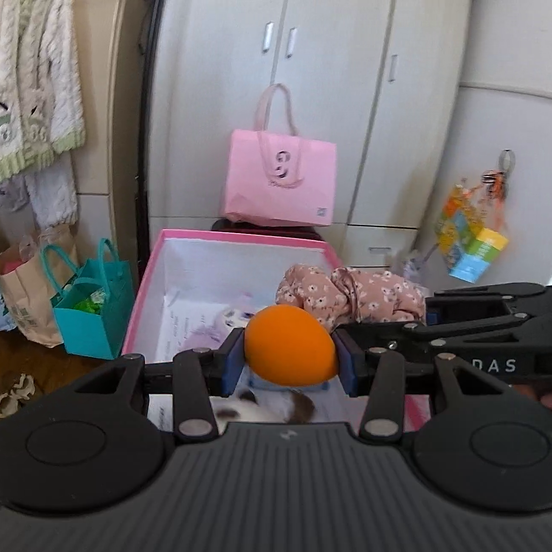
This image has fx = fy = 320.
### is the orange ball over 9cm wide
No

